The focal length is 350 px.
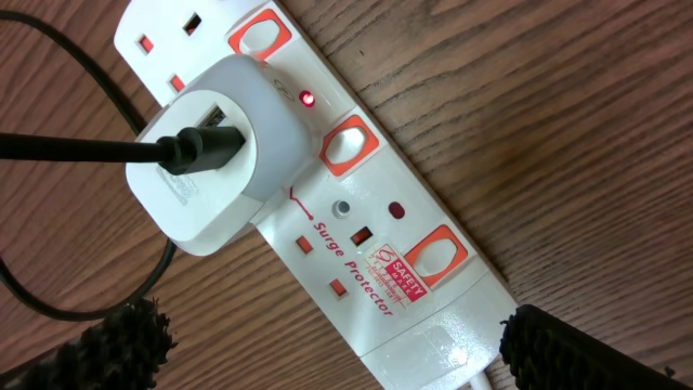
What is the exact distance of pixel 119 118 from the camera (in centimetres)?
18.7

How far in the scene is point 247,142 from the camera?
4.16 inches

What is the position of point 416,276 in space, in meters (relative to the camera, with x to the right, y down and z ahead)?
(0.028, 0.032, 0.134)

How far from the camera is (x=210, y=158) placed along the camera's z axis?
0.096 meters

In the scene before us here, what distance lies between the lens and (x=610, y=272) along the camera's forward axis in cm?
14.0

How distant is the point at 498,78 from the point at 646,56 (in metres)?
0.050

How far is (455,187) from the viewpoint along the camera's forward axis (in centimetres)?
15.0

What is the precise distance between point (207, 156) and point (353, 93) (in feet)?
0.261

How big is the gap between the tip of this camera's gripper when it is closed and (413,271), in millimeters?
47

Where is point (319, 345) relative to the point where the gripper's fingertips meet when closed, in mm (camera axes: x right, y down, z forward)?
(-12, 43, 85)

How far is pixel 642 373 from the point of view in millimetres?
60

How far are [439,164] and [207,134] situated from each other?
0.096 metres

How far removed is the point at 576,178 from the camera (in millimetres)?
138

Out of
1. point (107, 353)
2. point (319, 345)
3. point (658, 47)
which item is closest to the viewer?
point (107, 353)

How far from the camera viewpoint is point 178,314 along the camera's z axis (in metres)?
0.200

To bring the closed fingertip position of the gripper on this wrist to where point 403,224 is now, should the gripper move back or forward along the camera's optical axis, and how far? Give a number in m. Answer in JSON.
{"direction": "forward", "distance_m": 0.038}

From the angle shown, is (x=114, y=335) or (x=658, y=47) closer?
(x=114, y=335)

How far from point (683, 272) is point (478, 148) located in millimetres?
90

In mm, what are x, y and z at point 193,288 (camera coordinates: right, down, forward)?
(-83, 53, 194)

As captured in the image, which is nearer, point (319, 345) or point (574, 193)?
point (574, 193)

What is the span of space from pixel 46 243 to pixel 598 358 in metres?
0.279

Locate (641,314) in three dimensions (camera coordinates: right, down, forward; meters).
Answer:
(0.120, 0.049, 0.140)

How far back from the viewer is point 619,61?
0.128 metres

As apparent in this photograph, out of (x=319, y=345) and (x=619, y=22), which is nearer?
(x=619, y=22)

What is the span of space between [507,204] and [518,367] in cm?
7.1

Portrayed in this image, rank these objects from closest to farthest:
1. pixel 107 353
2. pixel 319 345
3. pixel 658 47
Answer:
pixel 107 353 → pixel 658 47 → pixel 319 345

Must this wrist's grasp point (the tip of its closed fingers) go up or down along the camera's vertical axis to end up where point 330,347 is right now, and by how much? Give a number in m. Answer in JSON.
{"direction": "down", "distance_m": 0.044}
